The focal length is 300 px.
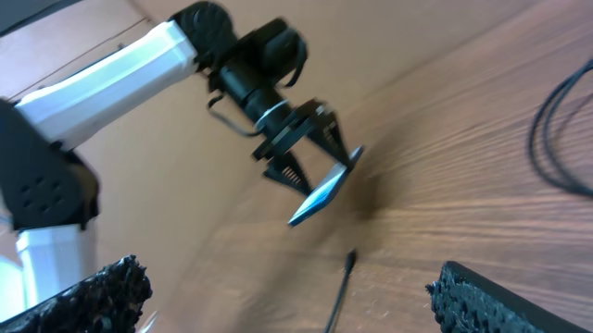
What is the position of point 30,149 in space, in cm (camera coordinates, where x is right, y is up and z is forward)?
(-25.4, 1.5, 28.7)

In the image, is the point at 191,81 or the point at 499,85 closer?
the point at 499,85

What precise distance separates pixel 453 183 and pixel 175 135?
895 mm

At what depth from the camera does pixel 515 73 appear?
0.38 metres

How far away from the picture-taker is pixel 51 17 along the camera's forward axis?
935mm

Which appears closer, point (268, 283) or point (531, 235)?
point (531, 235)

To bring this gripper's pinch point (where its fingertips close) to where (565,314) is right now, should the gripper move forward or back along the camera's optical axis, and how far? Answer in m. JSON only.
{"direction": "forward", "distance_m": 0.097}

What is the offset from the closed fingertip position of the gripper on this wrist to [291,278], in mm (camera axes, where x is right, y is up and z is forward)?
(-4, -138, 362)

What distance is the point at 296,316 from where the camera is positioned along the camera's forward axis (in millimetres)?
391

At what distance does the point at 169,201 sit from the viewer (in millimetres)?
955

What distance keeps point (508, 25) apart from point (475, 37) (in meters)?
0.06

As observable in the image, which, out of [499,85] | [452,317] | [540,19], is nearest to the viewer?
[452,317]

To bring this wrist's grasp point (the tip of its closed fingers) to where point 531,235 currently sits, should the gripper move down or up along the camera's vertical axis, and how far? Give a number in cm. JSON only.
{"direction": "down", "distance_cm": 2.1}

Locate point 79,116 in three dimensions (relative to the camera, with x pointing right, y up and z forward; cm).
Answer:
(-22.6, 5.2, 31.3)

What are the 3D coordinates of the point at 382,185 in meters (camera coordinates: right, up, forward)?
(0.130, -0.030, 0.443)

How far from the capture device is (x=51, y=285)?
29.7 centimetres

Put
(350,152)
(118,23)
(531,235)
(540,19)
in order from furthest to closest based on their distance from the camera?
(118,23) → (350,152) → (540,19) → (531,235)

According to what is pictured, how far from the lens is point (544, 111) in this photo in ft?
1.01

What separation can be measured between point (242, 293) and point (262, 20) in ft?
2.12

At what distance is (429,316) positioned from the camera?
257 mm

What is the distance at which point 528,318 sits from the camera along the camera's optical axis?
6.0cm

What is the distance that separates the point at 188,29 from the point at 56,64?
834 millimetres

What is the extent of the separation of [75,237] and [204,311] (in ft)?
1.28

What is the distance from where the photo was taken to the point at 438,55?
23.36 inches

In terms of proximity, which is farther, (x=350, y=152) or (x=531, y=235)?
(x=350, y=152)

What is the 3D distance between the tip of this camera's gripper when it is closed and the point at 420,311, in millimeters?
226

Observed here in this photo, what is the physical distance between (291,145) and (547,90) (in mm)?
289
